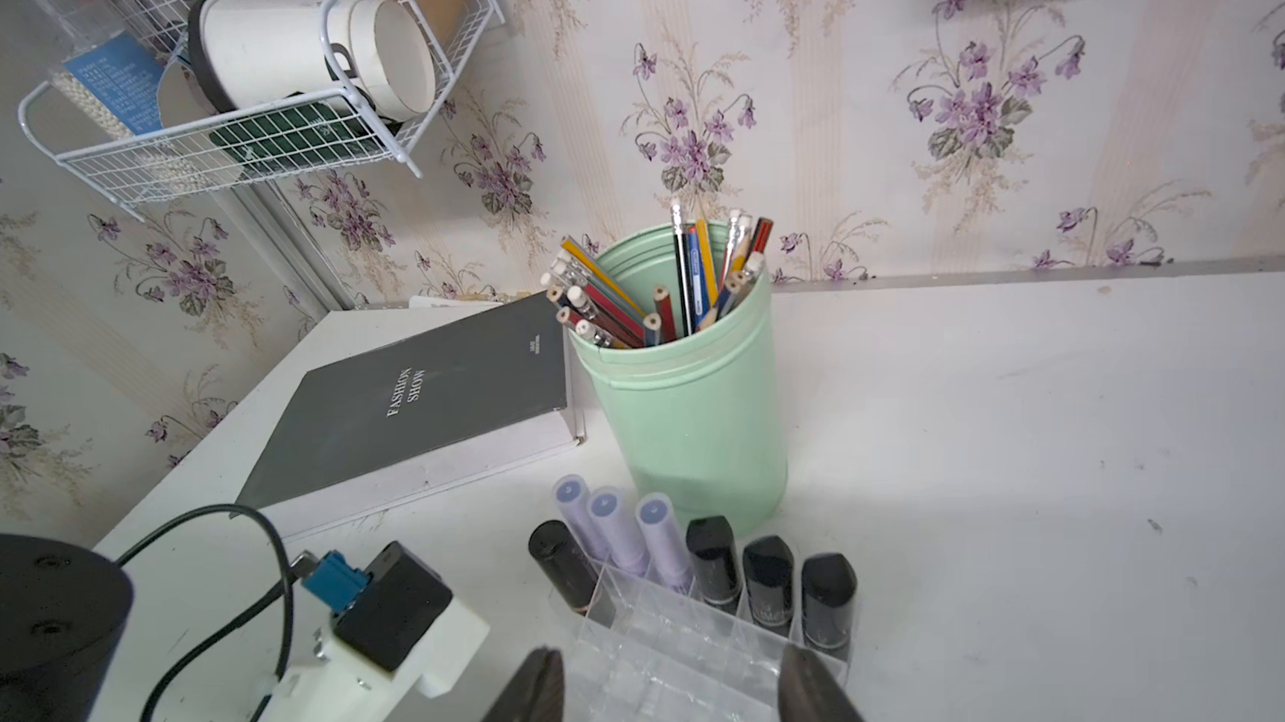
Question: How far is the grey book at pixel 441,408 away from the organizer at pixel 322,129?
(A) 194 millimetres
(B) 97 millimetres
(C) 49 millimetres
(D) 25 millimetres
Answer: (A)

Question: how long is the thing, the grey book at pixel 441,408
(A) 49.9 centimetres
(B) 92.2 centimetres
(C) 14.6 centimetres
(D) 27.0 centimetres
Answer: (D)

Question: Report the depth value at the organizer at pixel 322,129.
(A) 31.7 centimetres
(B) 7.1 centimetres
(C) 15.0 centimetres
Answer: (A)

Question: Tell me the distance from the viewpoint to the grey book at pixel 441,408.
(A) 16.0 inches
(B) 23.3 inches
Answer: (A)

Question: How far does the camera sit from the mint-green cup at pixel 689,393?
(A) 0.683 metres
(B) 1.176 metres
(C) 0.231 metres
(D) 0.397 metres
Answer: (C)

